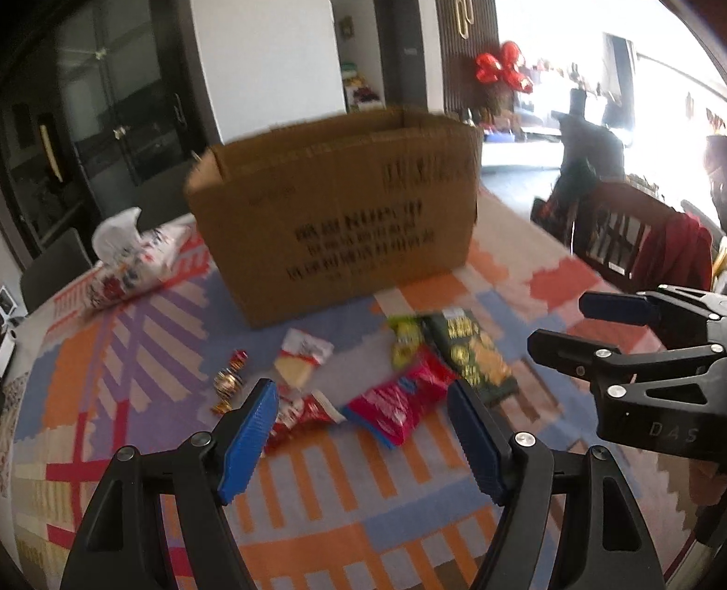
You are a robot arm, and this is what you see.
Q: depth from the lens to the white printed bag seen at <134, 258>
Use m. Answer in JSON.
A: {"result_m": 0.302}
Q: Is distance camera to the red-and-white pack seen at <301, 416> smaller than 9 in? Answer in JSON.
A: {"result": true}
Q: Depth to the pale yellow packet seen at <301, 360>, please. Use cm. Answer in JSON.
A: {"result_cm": 21.5}
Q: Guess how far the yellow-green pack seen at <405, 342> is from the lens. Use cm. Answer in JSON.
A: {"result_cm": 21.8}
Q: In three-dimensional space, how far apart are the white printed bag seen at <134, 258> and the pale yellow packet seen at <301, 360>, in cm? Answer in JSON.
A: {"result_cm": 30.4}
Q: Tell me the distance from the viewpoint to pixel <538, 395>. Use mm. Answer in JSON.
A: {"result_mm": 177}
